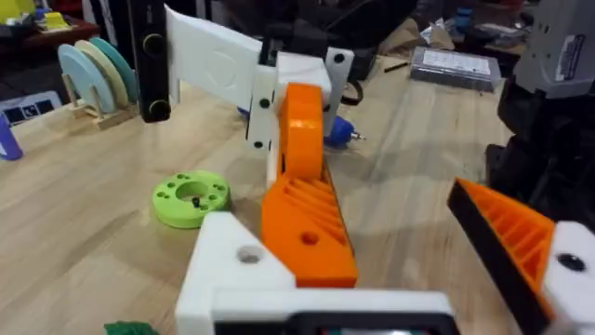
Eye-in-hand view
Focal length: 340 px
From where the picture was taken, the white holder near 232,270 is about 125 millimeters away.
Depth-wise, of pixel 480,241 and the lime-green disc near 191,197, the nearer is pixel 480,241.
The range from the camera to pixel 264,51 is 249 millimeters.
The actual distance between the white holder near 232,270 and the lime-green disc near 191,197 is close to 316 millimeters.
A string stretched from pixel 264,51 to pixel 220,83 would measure 59 millimeters.
